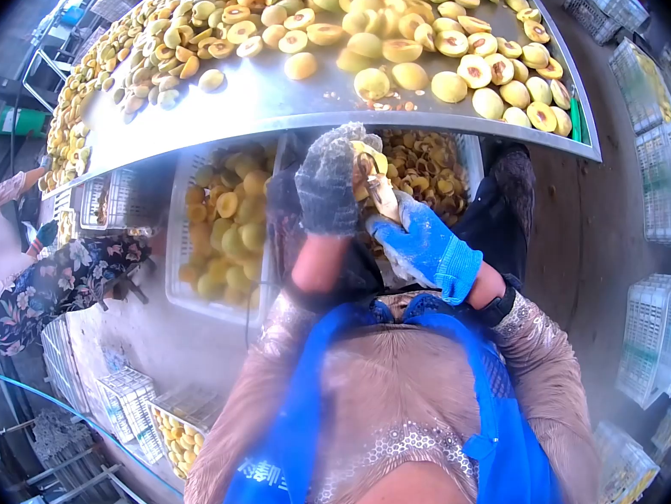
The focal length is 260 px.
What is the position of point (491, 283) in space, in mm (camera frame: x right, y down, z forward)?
(158, 32, 231)

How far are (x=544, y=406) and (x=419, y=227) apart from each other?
0.234 meters

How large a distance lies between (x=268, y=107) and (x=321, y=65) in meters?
0.138

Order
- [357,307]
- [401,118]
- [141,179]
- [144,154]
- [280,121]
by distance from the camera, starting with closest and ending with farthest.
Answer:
[357,307]
[401,118]
[280,121]
[144,154]
[141,179]

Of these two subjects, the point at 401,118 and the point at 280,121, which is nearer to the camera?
the point at 401,118

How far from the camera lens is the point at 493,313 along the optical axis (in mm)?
239

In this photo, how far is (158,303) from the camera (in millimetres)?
1087

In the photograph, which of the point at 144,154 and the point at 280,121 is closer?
the point at 280,121

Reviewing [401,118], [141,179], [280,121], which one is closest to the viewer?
[401,118]

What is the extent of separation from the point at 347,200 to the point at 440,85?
323 millimetres

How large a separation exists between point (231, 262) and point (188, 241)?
0.209 m

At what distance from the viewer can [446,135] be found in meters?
0.605

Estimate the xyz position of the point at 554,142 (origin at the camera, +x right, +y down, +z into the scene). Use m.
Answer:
(0.373, -0.188, 0.300)

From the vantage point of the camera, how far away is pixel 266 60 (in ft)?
1.449

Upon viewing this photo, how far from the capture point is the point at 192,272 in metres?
0.740

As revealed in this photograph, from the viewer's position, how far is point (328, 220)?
250 mm

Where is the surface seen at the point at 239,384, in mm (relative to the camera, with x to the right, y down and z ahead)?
(-113, 157, 268)

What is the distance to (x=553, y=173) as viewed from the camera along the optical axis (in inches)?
25.36

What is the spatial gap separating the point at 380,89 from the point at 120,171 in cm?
109.0

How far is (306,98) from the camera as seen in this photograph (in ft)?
1.430

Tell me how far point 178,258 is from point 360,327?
25.32 inches

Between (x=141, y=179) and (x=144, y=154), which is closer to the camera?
(x=144, y=154)

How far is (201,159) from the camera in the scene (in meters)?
0.735
